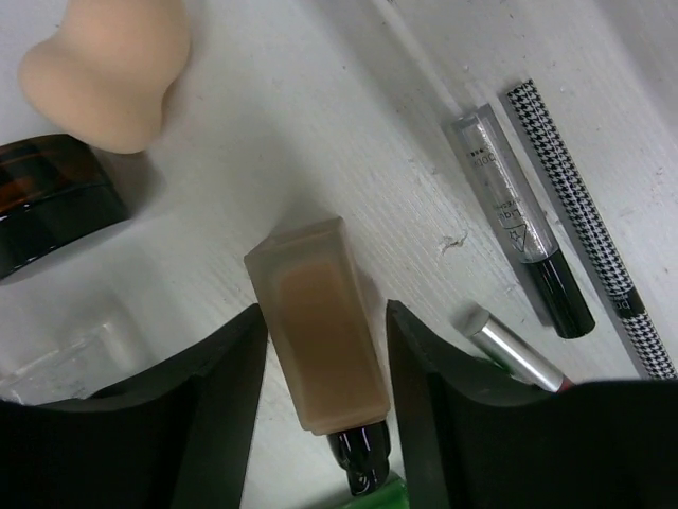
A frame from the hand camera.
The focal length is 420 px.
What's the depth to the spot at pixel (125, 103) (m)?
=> Its depth is about 0.124 m.
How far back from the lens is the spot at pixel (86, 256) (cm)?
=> Approximately 16.2 cm.
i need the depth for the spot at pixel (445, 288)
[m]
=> I'd estimate 0.161 m.
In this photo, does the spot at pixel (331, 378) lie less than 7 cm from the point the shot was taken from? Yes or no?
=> no
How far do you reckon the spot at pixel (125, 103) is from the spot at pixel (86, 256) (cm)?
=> Roughly 6.9 cm.
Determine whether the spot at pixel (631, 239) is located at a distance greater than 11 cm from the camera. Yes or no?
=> yes
